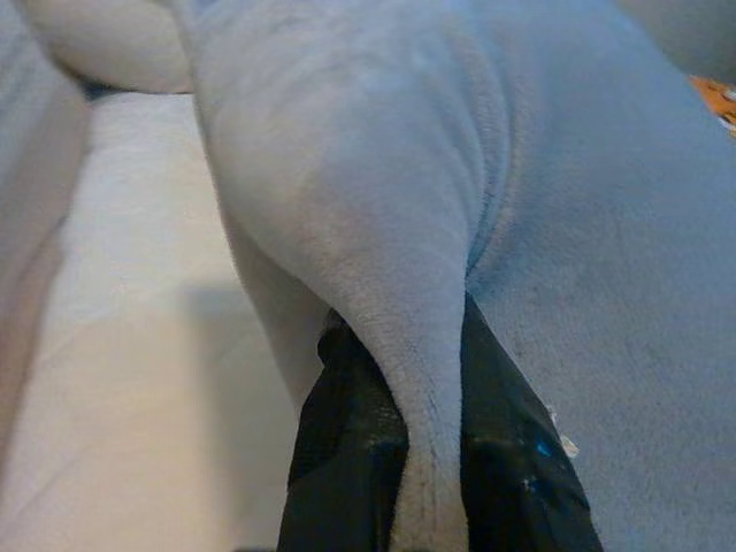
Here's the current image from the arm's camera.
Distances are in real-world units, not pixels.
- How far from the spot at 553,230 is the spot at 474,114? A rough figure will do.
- approximately 0.03 m
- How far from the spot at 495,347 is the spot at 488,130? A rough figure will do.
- approximately 0.05 m
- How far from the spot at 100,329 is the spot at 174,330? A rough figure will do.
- approximately 0.06 m
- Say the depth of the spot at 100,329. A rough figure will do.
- approximately 0.41 m
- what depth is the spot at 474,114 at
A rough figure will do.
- approximately 0.10 m
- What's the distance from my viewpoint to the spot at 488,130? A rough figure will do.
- approximately 0.10 m
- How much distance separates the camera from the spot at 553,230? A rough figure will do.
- approximately 0.11 m
